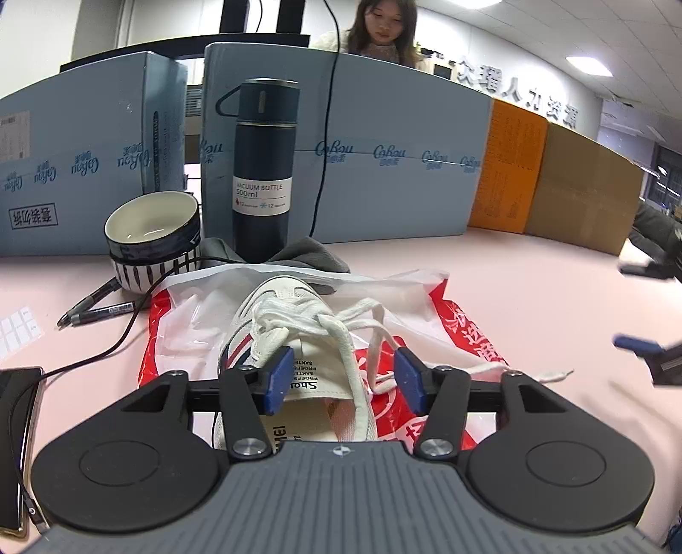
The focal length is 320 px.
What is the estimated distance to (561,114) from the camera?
13.134ft

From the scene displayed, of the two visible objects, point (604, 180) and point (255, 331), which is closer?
point (255, 331)

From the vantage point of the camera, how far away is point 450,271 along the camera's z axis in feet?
1.486

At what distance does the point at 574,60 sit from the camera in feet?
9.661

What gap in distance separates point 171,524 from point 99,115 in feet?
1.497

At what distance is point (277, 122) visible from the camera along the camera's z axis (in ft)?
0.953

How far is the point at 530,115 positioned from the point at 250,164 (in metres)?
0.607

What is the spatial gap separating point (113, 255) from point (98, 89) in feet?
0.753

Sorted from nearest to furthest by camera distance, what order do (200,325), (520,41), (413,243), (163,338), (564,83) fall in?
(163,338), (200,325), (413,243), (520,41), (564,83)

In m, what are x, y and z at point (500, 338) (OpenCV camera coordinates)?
(0.177, 0.068, 0.321)

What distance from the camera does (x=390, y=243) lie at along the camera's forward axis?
0.520 meters

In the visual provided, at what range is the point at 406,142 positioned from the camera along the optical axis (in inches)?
17.70

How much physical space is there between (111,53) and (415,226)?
0.589 metres

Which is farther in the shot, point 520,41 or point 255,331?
point 520,41

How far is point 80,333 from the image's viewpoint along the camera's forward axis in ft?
0.788

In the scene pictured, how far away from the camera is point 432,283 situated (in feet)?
1.140

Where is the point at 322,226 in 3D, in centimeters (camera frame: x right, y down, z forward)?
(-2.8, -7.7, 47.0)

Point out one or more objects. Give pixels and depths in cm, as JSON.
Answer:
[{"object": "orange box", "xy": [511, 166], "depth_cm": 60.0}, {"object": "brown box", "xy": [584, 191], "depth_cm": 61.8}, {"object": "person", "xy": [383, 30], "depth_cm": 84.4}]
